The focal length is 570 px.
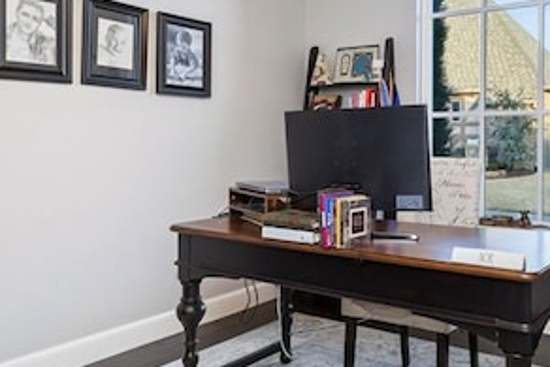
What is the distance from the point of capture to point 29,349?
2.94 meters

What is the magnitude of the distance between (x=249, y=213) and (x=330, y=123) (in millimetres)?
550

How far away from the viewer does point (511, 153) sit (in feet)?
11.5

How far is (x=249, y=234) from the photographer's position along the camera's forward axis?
222 cm

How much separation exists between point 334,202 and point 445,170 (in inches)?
48.0

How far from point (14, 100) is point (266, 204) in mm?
1353

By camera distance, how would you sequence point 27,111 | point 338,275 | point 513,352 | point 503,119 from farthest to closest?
point 503,119, point 27,111, point 338,275, point 513,352

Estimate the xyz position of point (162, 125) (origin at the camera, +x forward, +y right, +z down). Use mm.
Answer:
(3447, -644, -355)

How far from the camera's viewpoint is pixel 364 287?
1915mm

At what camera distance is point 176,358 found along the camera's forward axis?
3159 millimetres

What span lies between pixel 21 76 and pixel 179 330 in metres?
1.72

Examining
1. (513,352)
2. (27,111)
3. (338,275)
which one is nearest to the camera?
(513,352)

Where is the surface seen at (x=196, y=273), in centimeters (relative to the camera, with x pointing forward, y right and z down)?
(247, -31, 37)

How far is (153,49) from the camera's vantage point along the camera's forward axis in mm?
3323

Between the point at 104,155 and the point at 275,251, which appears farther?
the point at 104,155

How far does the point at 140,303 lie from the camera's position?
3.42 m

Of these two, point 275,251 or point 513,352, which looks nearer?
point 513,352

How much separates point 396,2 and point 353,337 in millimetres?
2407

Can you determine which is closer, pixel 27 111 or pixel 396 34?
pixel 27 111

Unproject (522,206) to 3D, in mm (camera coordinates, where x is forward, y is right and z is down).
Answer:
(3478, 1580, 143)

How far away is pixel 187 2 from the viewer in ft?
11.5

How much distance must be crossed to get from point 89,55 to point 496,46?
8.08ft

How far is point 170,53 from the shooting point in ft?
11.2
